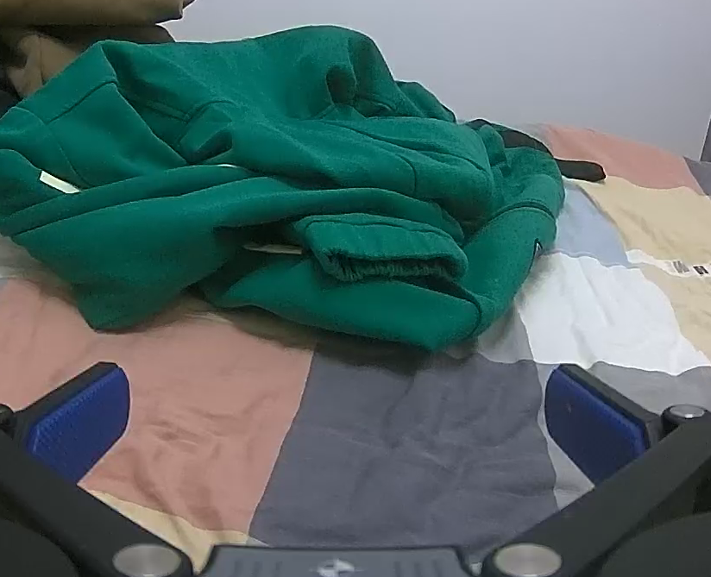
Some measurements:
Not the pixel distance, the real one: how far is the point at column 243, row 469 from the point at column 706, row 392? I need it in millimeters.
346

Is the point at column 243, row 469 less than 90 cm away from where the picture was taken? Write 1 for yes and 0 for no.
1

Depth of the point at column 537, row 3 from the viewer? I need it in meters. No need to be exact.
1.74

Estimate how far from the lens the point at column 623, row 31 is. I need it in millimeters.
1785

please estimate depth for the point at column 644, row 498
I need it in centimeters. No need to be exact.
8

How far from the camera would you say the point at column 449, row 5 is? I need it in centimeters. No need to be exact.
174

